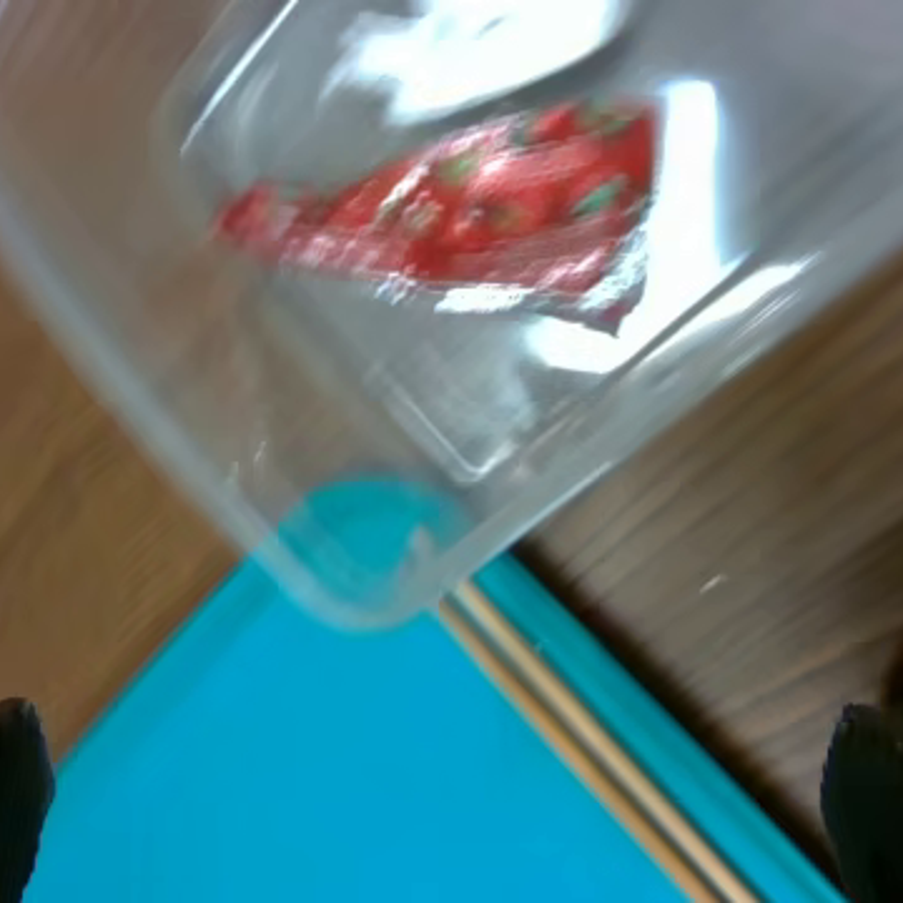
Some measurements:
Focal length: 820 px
1. How much more forward travel do the fingers need to be level with the red wrapper seen at (507, 209), in centimetres? Leave out the unit.
17.1
2. To grab the red wrapper seen at (507, 209), do I steer left or right?
right
3. vertical distance from gripper axis to the red wrapper seen at (507, 209) (end-effector frame), in centimetres? Leave out the unit. Positive means down.
-3.6
